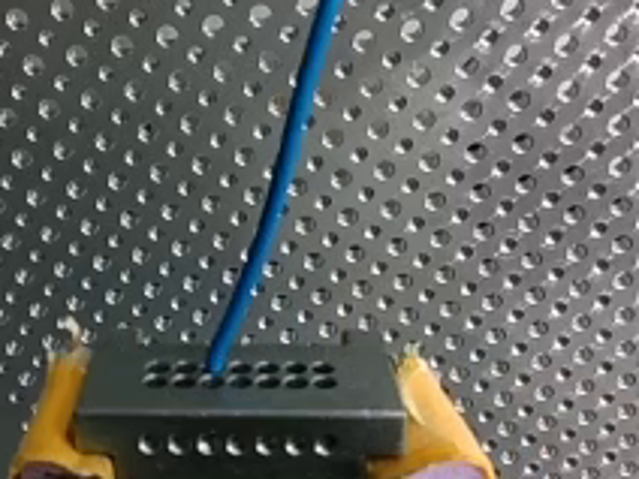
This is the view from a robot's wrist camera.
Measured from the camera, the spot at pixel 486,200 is 42.5 cm away.
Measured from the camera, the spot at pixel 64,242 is 42.4 cm away.
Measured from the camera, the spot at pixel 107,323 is 44.8 cm away.
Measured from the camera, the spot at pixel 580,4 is 38.3 cm away.
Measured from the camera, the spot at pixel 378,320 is 45.4 cm away.
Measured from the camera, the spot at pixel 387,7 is 38.3 cm away.
